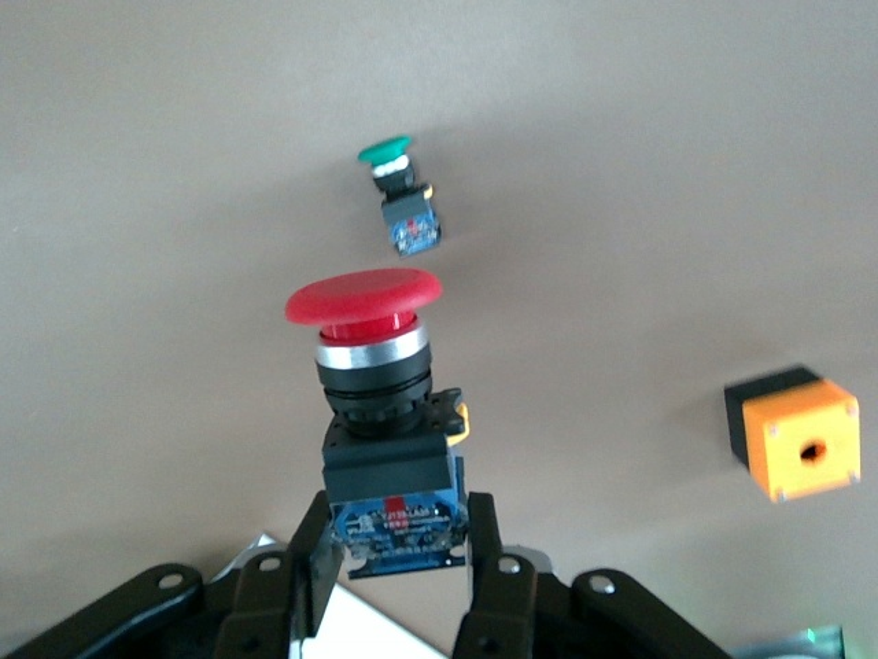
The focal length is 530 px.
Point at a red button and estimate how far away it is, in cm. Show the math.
Position in the image: (364, 308)
Endpoints: (289, 320), (440, 295)
Span in pixels = sqrt((440 - 289)^2 + (320 - 295)^2) = 153 px
Physical span: about 3.7 cm
Distance from the camera = focal length * physical span / span in pixels = 530 * 3.7 / 153 = 12.8 cm
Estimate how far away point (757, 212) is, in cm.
40.3
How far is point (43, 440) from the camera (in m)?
0.466
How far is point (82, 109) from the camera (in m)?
0.362
